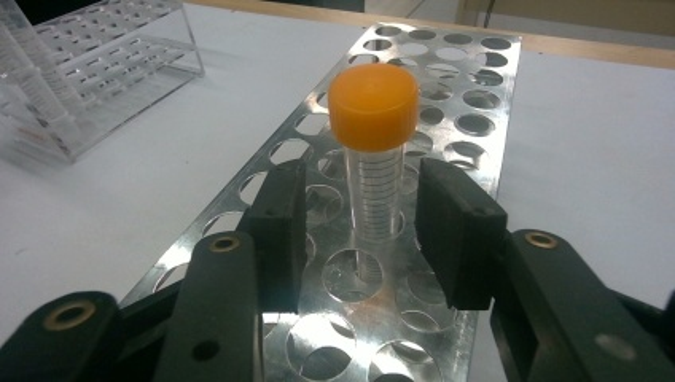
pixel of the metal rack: <468, 88>
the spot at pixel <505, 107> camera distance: 16.8 cm
